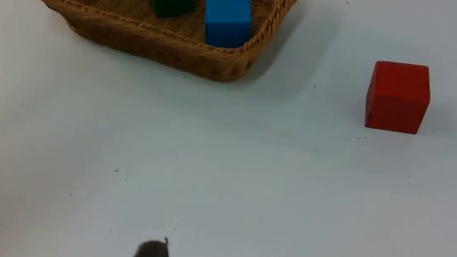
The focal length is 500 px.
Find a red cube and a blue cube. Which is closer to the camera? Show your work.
Red cube: pixel (399, 96), depth ≈ 47.3 cm
Blue cube: pixel (228, 14), depth ≈ 54.8 cm
Depths: 47.3 < 54.8
Answer: red cube
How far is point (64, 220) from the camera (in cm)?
46.2
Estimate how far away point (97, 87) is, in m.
0.576
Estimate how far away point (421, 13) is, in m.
0.632
